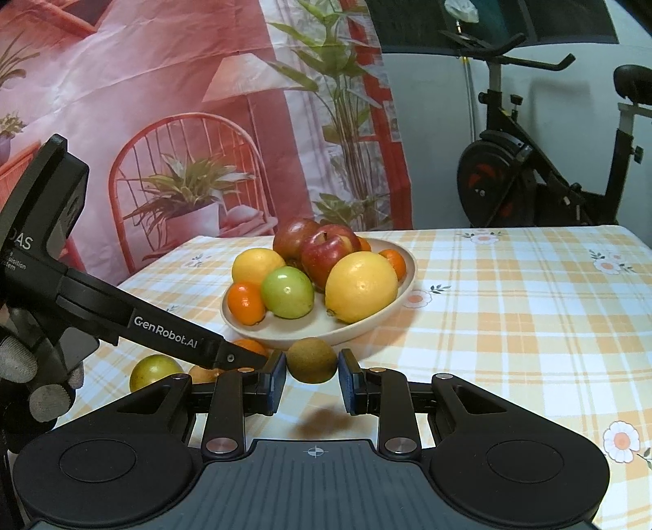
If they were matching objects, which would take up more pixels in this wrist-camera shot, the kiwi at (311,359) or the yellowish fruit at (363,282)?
The kiwi
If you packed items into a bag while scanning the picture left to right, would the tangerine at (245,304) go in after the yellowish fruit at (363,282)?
No
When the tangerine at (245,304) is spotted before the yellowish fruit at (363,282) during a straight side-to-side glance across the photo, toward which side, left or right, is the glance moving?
Right
